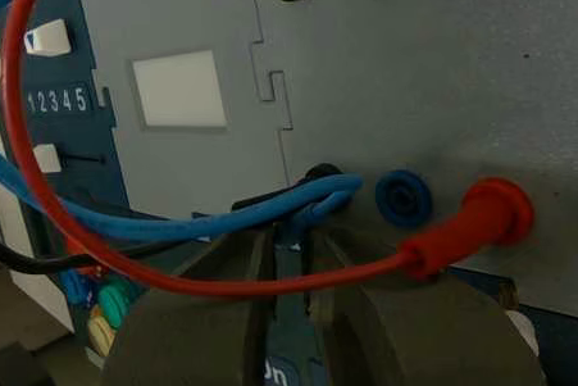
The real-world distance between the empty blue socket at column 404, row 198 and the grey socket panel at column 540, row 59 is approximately 43 millimeters.
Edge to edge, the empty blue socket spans 14 millimeters.
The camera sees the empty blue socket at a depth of 127 millimeters.
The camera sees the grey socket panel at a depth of 99 millimeters.
